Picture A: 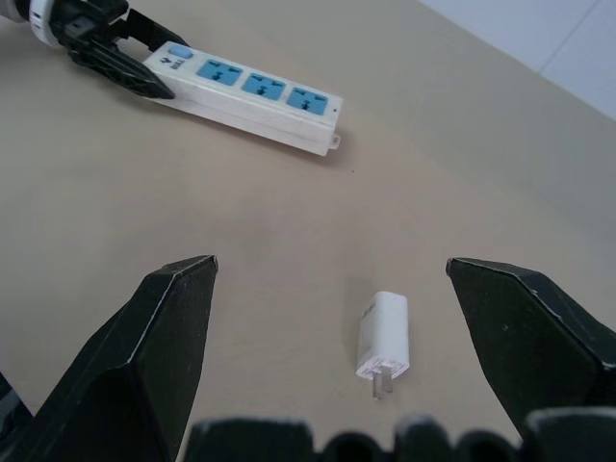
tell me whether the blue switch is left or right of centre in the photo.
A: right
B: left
B
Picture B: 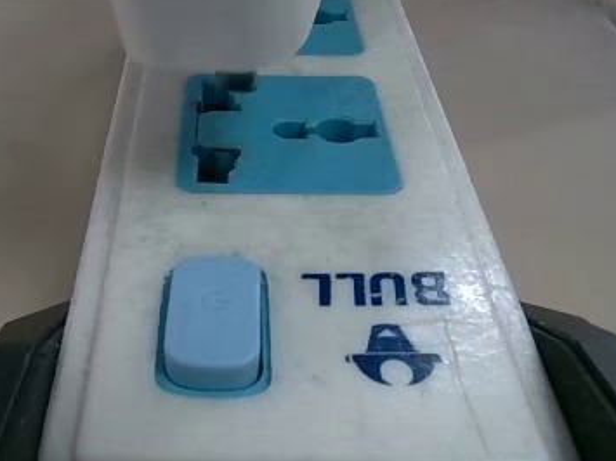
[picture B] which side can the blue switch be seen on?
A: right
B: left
B
